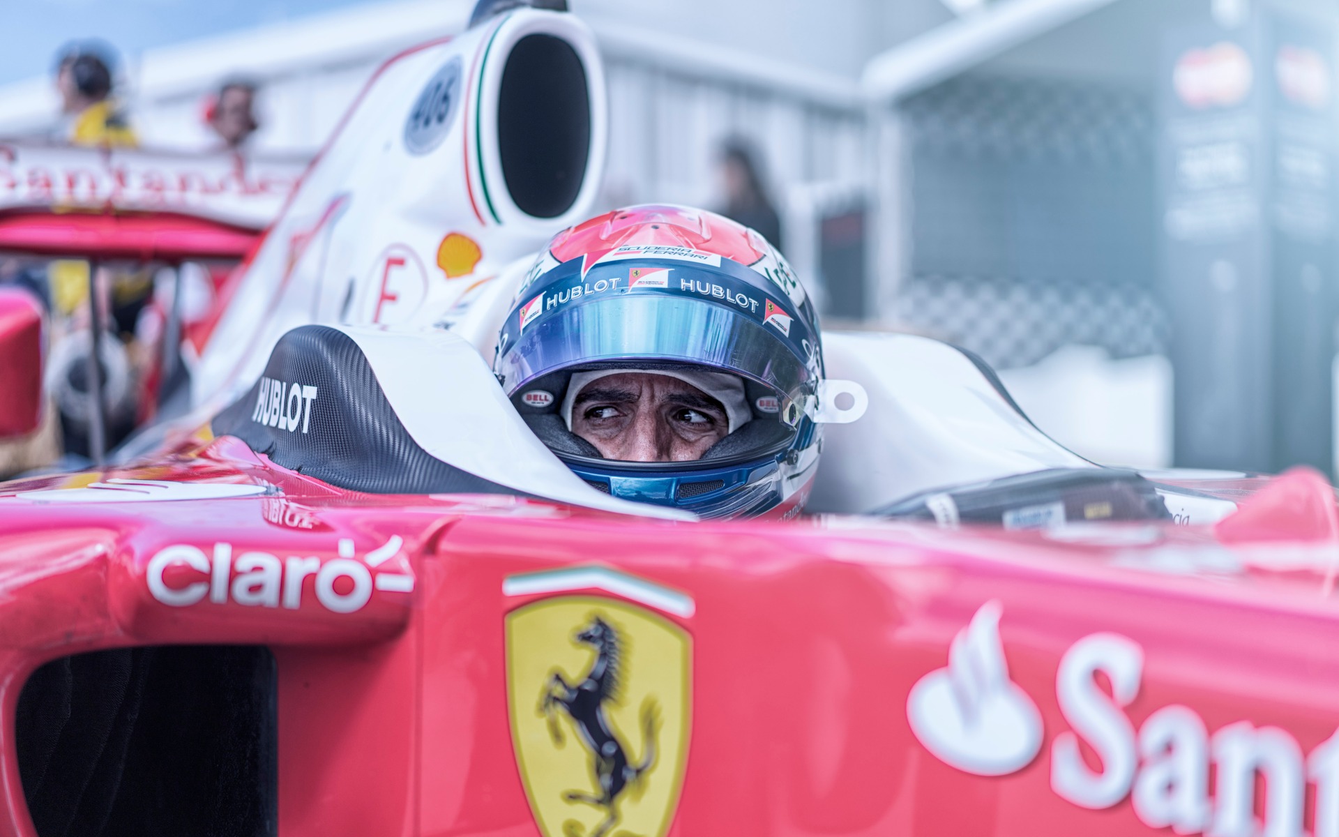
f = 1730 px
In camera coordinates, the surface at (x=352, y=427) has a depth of 1.419 m.
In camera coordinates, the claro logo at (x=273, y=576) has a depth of 1.171 m.
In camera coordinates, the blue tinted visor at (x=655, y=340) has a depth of 1.474 m.
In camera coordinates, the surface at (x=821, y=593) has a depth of 1.045 m.
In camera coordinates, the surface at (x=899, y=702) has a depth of 1.017 m.
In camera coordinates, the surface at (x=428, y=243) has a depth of 2.007 m.
